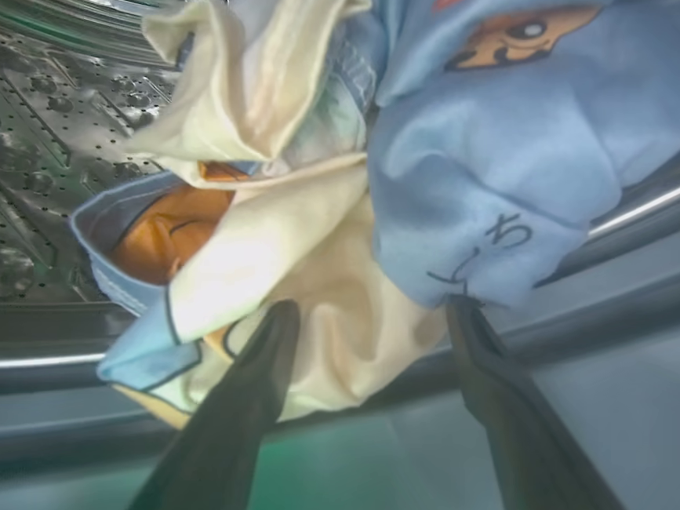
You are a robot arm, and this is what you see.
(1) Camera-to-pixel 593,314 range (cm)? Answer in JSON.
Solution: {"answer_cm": 9.6}
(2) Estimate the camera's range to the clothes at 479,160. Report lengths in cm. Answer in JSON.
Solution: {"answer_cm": 6.7}
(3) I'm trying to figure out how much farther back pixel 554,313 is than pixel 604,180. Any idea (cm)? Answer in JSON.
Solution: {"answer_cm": 3.7}
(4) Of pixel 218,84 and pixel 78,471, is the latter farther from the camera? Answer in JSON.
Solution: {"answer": true}
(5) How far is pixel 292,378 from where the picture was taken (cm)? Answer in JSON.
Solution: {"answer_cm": 9.1}
